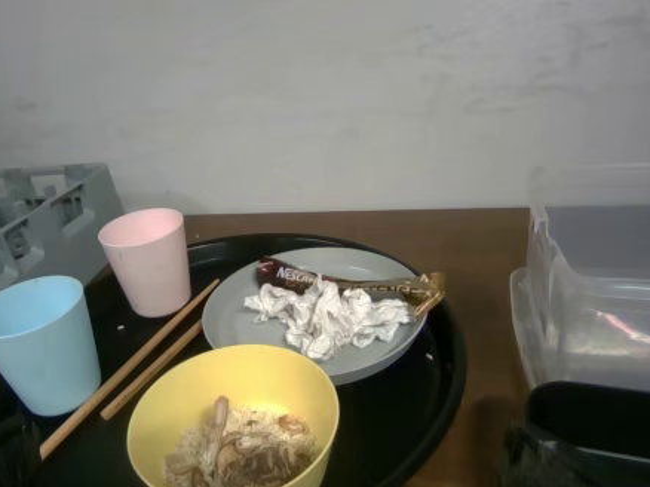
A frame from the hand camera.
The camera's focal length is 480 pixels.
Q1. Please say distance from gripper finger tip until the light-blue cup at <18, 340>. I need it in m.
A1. approx. 0.262m

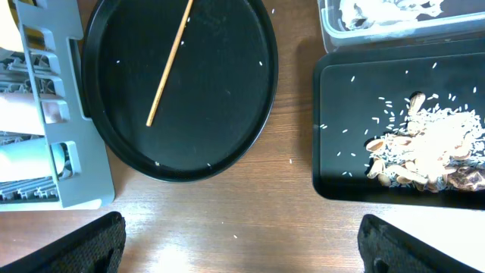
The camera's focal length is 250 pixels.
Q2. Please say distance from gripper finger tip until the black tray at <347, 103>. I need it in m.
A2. approx. 0.296m

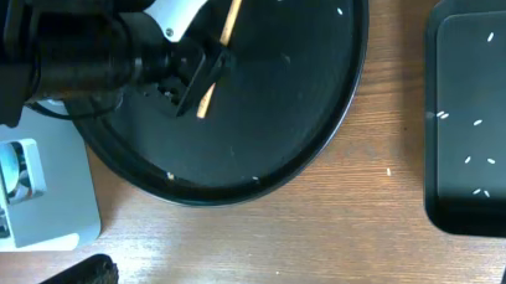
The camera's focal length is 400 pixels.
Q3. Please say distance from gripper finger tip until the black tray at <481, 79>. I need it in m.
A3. approx. 0.296m

